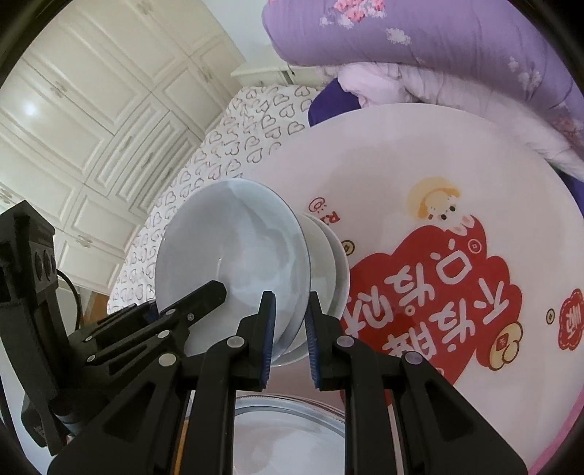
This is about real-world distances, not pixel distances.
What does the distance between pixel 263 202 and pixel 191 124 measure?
5.596ft

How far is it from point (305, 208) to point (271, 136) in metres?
0.845

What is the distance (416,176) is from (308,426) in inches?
10.72

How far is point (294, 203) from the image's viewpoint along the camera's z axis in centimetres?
26.7

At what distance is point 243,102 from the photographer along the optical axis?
1.158 meters

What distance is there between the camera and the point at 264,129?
3.356 ft

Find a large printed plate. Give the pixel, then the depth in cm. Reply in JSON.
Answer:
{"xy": [420, 227], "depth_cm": 19.4}

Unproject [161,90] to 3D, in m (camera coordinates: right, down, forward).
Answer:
(-0.862, -1.031, 1.107)

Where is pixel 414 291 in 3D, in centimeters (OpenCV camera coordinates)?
(11.6, 4.6, 17.6)

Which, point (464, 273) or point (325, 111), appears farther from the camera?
point (325, 111)

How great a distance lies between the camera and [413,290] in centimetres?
17.7

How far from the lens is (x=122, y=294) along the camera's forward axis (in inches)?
42.90

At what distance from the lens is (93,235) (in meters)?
1.203

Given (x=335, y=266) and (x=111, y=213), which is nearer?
(x=335, y=266)

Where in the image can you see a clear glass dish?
(288,431)

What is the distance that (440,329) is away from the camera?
152 mm

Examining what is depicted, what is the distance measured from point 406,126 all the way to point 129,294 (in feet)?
4.669

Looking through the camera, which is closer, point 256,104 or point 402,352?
point 402,352

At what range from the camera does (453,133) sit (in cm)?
20.9
